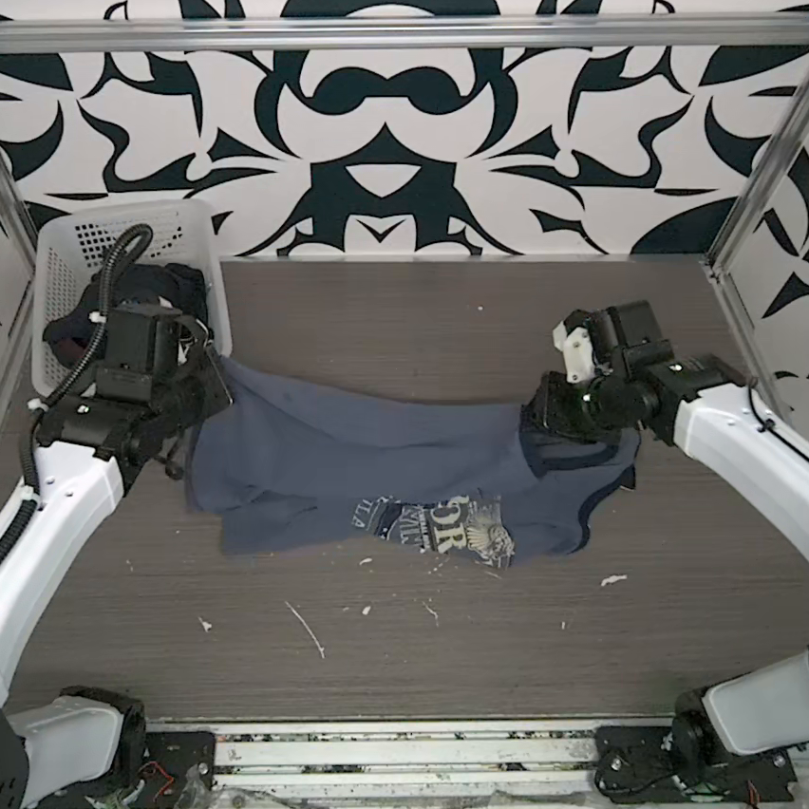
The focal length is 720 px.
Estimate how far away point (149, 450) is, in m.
0.600
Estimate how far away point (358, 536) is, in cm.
91.2
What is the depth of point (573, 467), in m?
0.951
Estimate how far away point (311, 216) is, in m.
1.218
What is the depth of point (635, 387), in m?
0.637
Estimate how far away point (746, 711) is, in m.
0.609
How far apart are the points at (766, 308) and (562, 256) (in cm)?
32.9
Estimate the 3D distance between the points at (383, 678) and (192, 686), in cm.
21.7
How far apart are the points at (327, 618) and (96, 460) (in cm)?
43.3
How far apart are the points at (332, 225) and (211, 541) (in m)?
0.570
